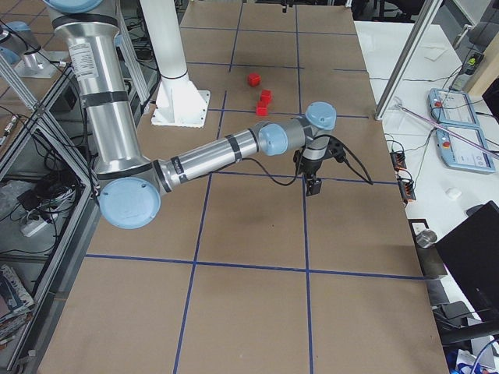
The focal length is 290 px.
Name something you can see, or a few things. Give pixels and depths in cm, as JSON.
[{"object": "metal cup", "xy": [424, 239], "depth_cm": 108.4}, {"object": "black monitor", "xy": [468, 252], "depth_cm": 86.1}, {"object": "aluminium profile post", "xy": [427, 12], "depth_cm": 102.1}, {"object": "black power strip orange", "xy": [398, 158], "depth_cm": 138.5}]
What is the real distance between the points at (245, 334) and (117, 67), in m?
0.810
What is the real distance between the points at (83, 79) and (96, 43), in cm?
7.3
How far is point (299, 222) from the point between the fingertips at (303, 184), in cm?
20.3
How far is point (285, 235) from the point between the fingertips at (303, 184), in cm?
22.7
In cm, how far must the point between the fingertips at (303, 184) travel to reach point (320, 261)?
28.9
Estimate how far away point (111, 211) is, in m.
0.586
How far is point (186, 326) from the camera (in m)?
0.907
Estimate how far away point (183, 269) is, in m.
1.009
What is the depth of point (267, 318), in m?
0.918
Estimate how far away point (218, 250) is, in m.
1.049
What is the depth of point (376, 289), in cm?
97.1
